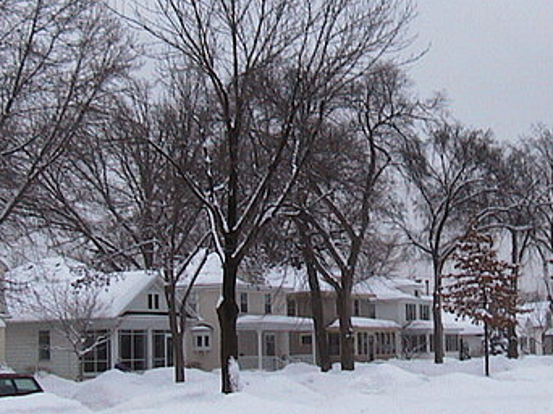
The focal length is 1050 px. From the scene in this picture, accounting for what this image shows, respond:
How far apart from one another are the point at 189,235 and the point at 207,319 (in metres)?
16.7

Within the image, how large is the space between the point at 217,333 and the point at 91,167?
19.7 metres

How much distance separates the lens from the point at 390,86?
41004 mm

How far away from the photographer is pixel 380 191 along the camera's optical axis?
43.4 m

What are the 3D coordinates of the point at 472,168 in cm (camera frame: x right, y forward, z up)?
(971, 5142, 191)

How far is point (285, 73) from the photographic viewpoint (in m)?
27.2

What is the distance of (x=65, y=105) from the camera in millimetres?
30426

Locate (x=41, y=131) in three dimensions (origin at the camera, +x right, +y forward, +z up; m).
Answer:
(-6.64, 31.08, 2.11)

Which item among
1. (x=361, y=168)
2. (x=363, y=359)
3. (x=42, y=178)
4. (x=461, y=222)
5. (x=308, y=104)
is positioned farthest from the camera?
(x=363, y=359)

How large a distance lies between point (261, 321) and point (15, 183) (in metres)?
27.0

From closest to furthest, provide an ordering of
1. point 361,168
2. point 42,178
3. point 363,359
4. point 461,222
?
point 42,178 < point 361,168 < point 461,222 < point 363,359

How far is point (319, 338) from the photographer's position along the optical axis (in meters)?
45.6

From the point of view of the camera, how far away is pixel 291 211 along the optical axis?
36.0 m

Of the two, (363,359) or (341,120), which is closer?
(341,120)

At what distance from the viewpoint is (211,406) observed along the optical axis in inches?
824

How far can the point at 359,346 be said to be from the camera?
223 ft

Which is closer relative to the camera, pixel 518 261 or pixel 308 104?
pixel 308 104

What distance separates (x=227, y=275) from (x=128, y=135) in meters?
7.46

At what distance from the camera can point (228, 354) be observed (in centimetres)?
2566

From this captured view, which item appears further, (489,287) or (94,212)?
(489,287)

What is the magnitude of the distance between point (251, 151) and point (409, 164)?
15926 mm

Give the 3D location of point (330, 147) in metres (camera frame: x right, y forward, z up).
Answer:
(1.79, 34.72, 1.94)

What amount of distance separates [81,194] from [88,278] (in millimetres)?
3545
